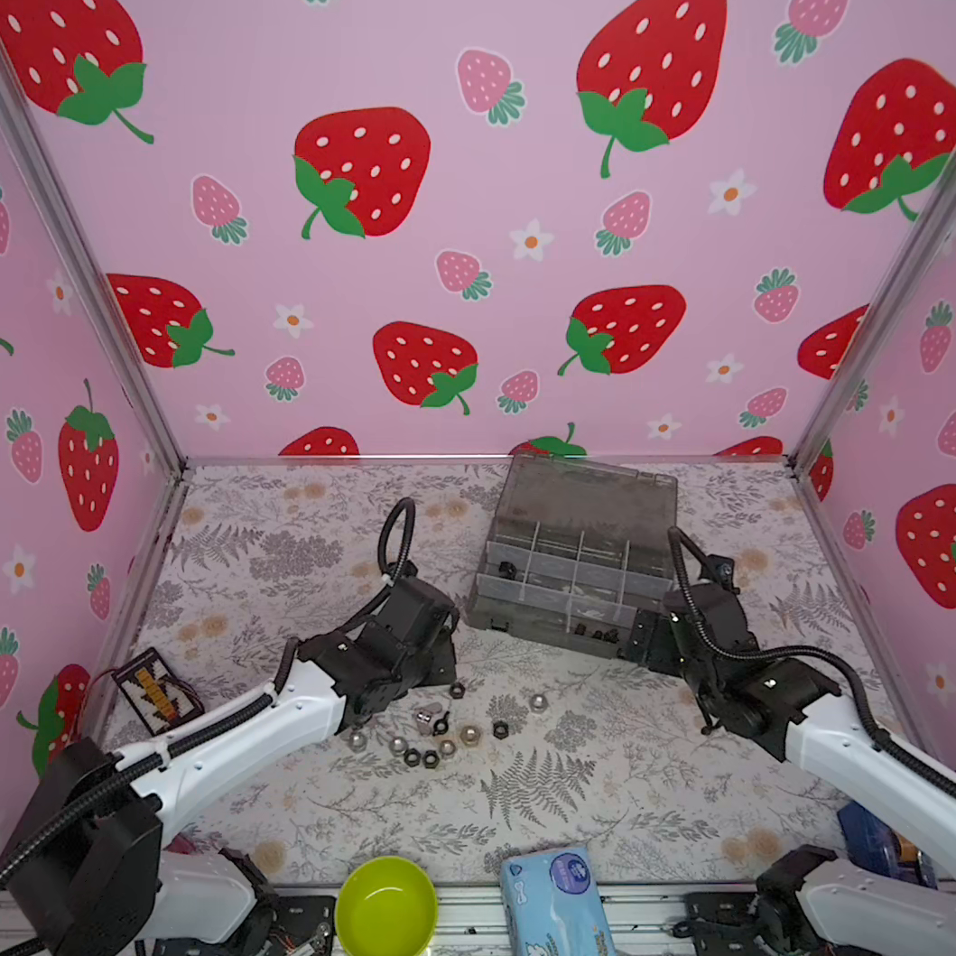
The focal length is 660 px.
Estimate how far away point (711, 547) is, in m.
1.110
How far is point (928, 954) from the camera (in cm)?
52.1
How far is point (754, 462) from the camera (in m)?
1.257
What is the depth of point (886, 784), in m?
0.495
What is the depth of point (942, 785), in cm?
47.9
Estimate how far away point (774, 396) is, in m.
1.167
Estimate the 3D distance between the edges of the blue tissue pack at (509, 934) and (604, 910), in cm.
10.6
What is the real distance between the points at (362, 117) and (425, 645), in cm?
66.0
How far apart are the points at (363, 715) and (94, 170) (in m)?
0.781
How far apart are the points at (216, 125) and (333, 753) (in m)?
0.825
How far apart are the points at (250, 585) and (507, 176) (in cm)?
71.5
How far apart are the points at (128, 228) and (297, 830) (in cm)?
84.5
